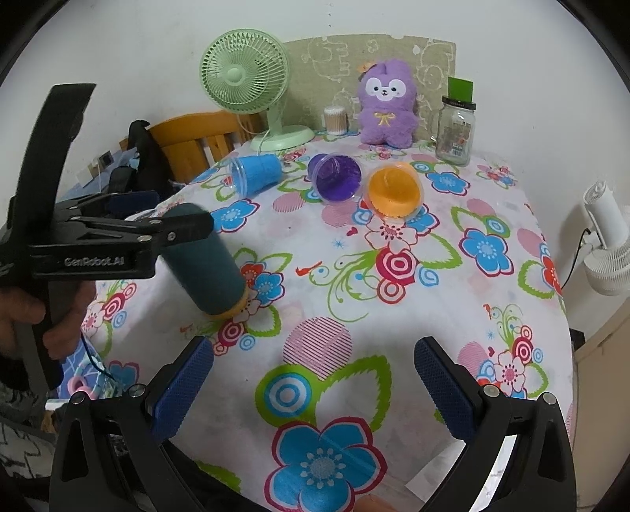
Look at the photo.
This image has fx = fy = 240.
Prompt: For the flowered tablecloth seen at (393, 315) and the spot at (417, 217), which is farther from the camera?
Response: It would be the spot at (417, 217).

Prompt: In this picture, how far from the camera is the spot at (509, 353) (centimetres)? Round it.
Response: 16 centimetres.

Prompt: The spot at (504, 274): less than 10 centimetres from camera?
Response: no

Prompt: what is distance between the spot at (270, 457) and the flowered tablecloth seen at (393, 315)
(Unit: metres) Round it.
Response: Best guess: 0.16 metres.

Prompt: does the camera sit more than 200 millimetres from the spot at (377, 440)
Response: no

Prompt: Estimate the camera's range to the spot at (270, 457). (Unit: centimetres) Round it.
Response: It's roughly 14 centimetres from the lens.

